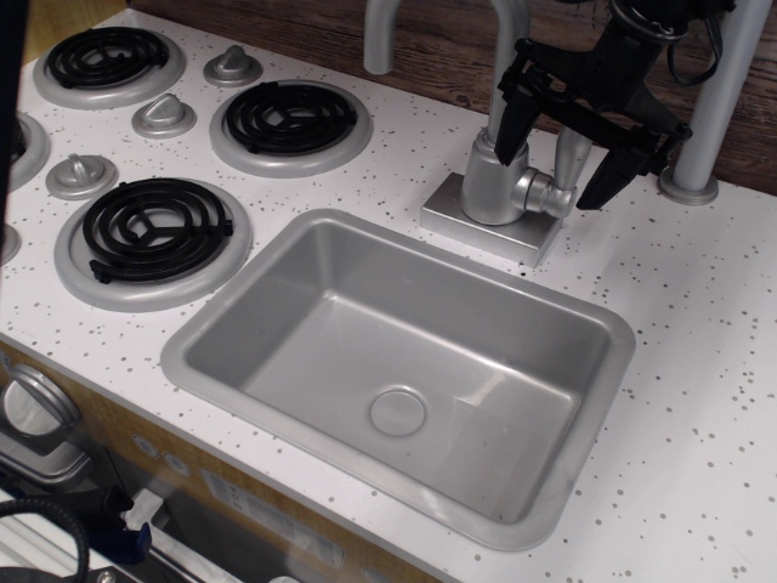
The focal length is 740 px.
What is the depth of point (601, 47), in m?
0.36
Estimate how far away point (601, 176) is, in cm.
41.4
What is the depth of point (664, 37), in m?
0.34
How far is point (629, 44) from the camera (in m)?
0.36
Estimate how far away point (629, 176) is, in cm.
39.8
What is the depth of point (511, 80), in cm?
40.1
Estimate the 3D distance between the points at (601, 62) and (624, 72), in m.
0.01
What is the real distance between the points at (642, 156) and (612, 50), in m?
0.06
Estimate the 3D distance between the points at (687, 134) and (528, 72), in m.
0.09
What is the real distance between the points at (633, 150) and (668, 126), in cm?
2.0
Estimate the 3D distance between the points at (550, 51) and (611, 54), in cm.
3.9
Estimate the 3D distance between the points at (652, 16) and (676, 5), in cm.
1.2
